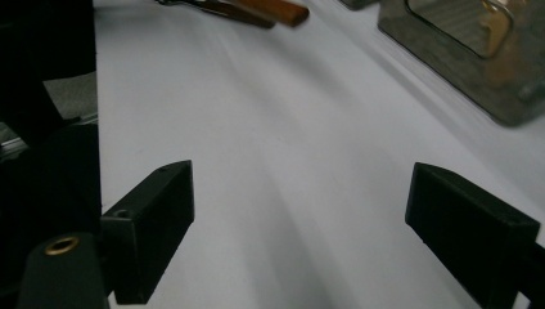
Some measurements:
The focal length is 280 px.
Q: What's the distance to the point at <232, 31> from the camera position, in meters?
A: Depth: 0.293 meters.
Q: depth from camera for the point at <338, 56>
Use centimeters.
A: Close to 24.6 centimeters.
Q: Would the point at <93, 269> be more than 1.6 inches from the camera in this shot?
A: yes
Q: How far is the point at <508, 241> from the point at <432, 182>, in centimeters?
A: It's about 2.5 centimeters.
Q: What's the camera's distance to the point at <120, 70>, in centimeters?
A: 28.1 centimeters.
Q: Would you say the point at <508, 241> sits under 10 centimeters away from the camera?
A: yes
